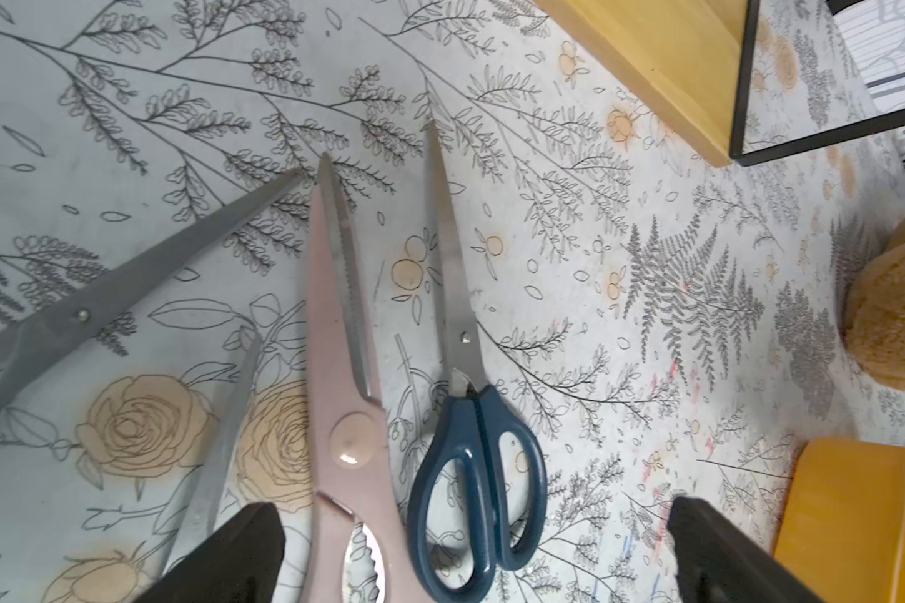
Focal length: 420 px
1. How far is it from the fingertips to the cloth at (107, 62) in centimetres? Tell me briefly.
That's about 14.4 centimeters.
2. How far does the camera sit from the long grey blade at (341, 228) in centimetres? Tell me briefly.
Roughly 14.1 centimeters.
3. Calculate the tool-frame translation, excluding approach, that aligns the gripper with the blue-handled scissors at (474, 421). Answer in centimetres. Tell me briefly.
Go 0.3 centimeters right and 2.8 centimeters down.
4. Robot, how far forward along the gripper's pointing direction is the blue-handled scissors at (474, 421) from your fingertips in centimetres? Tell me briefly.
About 5.7 centimeters, forward only.
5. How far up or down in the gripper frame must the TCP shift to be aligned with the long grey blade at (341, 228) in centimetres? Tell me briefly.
Roughly 3.9 centimeters up.
